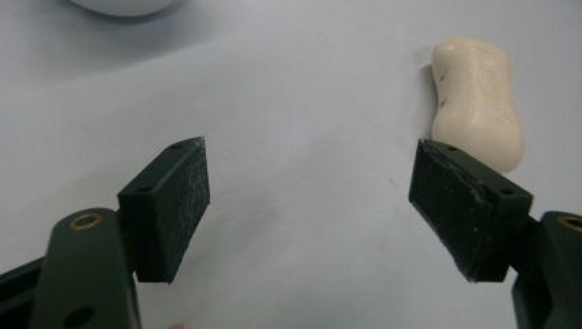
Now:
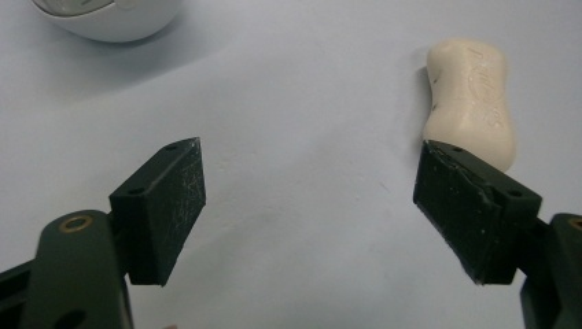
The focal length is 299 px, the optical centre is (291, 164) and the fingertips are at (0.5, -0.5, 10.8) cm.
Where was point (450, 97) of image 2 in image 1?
[459, 93]
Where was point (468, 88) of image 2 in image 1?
[478, 85]
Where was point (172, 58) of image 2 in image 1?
[174, 39]
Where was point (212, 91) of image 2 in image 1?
[214, 77]
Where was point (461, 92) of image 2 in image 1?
[471, 89]
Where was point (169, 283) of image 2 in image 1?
[175, 280]
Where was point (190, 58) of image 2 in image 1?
[192, 40]
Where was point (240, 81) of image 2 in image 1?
[244, 69]
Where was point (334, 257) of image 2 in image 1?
[343, 254]
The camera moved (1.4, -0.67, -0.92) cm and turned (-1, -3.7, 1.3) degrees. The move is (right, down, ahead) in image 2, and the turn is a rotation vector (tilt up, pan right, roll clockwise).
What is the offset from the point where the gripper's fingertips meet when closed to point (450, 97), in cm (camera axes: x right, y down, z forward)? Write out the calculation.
In image 1: (459, 93)
Lens distortion: small
Without the rotation = (459, 93) rotated by (1, 3.7, -1.3) degrees = (484, 80)
Parallax in x = 484 - 450 = 34 px
Pixels from centre = 484 - 291 = 193 px
Depth = (focal length × move right - pixels from centre × move ahead) / parallax = (299 × 1.4 - 193 × (-0.92)) / 34 = (418.6 - (-177.56)) / 34 = 596.16 / 34 = 17.5 cm
Right of the camera = (x - centre x) × depth / focal length = (450 - 291) × 17.5 / 299 = 9.3 cm
Down from the camera = (y - centre y) × depth / focal length = (97 - 164) × 17.5 / 299 = -3.9 cm
From the fingertips = (right, down, depth) - fingertips = (9.3, -3.9, 17.5) - (0.5, -0.5, 10.8) = (8.8, -3.4, 6.7) cm
If I closed now, would that point be between the fingertips? no
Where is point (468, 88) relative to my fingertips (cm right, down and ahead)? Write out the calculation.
In image 1: (478, 85)
Lens distortion: small
Without the rotation = (478, 85) rotated by (1, 3.7, -1.3) degrees = (505, 71)
Parallax in x = 505 - 468 = 37 px
Pixels from centre = 505 - 291 = 214 px
Depth = (focal length × move right - pixels from centre × move ahead) / parallax = (299 × 1.4 - 214 × (-0.92)) / 37 = (418.6 - (-196.88)) / 37 = 615.48 / 37 = 16.6 cm
Right of the camera ≈ 10.0 cm
Down from the camera ≈ -4.3 cm
From the fingertips = (right, down, depth) - fingertips = (10.0, -4.3, 16.6) - (0.5, -0.5, 10.8) = (9.5, -3.8, 5.8) cm
If I closed now, would that point be between the fingertips? no
